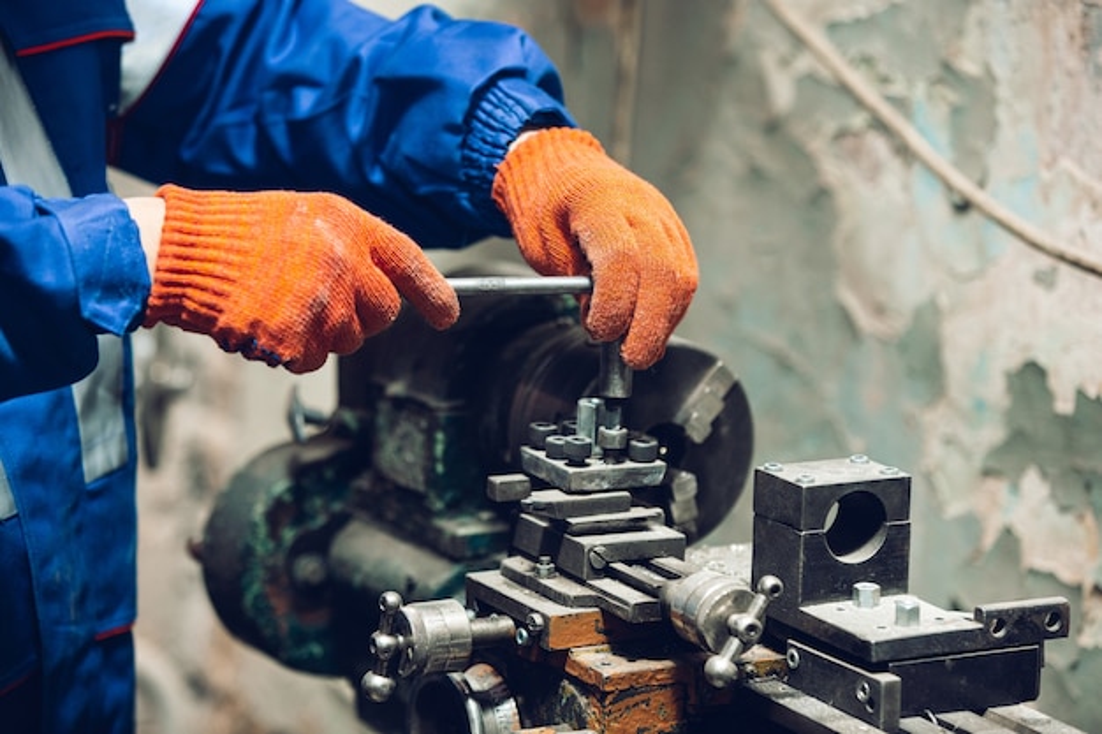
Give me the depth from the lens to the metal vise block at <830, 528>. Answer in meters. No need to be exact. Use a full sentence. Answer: From where the picture was taken, the metal vise block at <830, 528> is about 1.18m away.
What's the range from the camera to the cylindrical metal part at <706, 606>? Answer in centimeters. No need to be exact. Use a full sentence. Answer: Relative to the camera, the cylindrical metal part at <706, 606> sits at a depth of 110cm.
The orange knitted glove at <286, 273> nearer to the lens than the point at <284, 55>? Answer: Yes.
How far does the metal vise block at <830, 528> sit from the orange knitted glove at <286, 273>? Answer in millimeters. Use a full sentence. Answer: The orange knitted glove at <286, 273> and the metal vise block at <830, 528> are 343mm apart.
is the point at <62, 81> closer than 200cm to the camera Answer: Yes.
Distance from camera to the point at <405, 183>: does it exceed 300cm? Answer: No.
